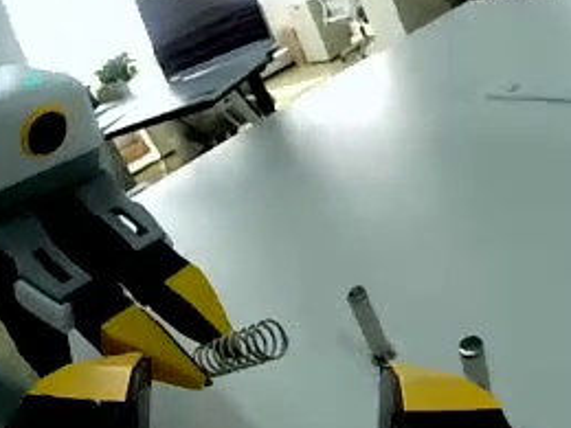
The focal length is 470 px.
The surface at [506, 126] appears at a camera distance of 18 in.
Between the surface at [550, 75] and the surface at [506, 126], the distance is 5 in.
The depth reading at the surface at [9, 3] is 130 in.
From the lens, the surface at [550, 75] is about 20 in away.
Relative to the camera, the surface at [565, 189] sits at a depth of 13 in.
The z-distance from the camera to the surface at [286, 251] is 17 in.
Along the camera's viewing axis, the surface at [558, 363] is 9 in out.
